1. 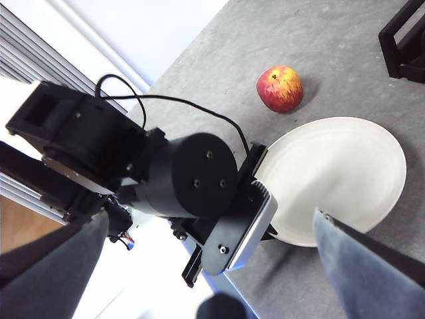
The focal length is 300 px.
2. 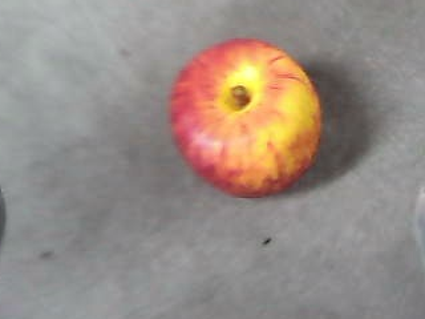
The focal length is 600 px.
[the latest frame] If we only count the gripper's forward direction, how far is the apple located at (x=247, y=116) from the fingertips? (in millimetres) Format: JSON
{"estimate_mm": 120}
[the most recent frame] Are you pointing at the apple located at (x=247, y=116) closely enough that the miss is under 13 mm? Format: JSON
{"estimate": false}
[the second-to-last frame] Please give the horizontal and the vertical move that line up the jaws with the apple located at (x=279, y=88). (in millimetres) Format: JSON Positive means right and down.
{"right_mm": 99, "down_mm": -3}
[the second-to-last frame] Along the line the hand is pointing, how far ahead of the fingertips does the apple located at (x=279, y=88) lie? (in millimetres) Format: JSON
{"estimate_mm": 371}
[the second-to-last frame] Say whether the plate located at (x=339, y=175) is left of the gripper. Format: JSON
{"estimate": false}
